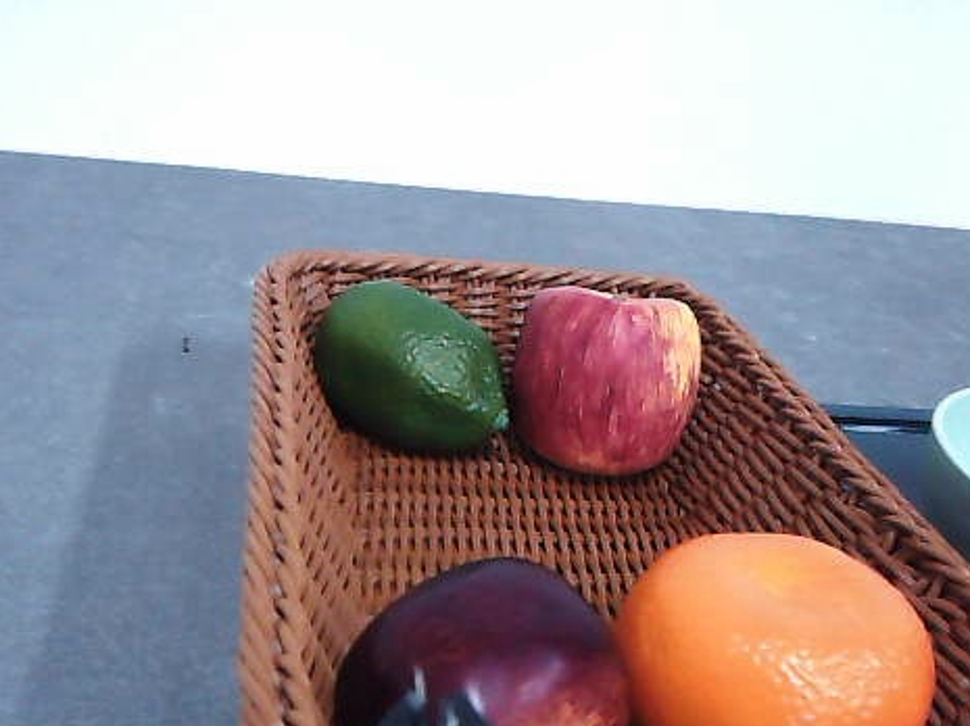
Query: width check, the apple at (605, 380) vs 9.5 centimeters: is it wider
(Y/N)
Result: N
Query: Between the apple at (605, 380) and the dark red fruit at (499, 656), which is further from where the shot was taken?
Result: the apple
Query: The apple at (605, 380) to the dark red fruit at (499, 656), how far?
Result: about 16.0 centimeters
